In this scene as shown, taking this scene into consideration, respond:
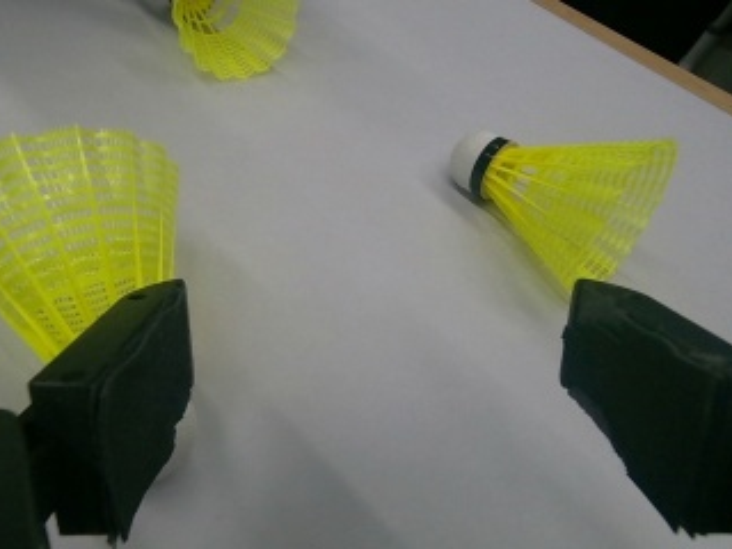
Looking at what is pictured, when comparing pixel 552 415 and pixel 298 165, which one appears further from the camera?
pixel 298 165

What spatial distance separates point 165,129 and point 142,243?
0.11m

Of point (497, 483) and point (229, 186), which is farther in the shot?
point (229, 186)

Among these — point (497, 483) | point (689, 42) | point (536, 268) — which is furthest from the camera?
point (689, 42)

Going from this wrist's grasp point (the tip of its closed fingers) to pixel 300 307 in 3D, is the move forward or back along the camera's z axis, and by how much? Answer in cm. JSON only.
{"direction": "forward", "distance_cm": 5.2}

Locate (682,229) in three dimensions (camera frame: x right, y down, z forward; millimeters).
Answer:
(154, -22, 253)

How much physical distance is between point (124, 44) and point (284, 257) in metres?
0.15

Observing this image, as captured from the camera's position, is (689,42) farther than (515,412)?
Yes

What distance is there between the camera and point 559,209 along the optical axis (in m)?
0.19

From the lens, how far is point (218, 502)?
12.2cm

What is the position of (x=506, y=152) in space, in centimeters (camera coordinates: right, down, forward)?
(5.7, -5.0, 20.7)

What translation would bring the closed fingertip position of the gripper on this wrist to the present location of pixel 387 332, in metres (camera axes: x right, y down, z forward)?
(0.006, 0.011, 0.055)

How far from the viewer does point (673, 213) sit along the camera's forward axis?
0.26 m

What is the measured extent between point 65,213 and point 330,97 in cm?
16.8

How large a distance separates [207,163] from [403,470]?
0.14m

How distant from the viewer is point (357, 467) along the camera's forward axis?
13.6 centimetres

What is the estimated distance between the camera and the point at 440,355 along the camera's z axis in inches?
6.59

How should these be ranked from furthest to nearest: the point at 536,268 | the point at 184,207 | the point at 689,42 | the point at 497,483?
the point at 689,42
the point at 536,268
the point at 184,207
the point at 497,483

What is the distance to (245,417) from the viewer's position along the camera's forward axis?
13.7cm

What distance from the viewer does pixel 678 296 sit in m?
0.22

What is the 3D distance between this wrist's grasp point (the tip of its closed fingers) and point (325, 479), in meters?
0.05

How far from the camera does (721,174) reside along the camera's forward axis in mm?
298

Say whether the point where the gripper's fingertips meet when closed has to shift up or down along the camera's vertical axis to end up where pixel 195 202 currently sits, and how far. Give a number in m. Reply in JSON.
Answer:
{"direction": "up", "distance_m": 0.036}

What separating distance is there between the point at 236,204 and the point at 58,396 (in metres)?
0.14

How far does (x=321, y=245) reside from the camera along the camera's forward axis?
0.18 metres

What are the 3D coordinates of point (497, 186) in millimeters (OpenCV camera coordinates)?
(53, -36, 208)

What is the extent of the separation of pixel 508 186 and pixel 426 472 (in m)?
0.12
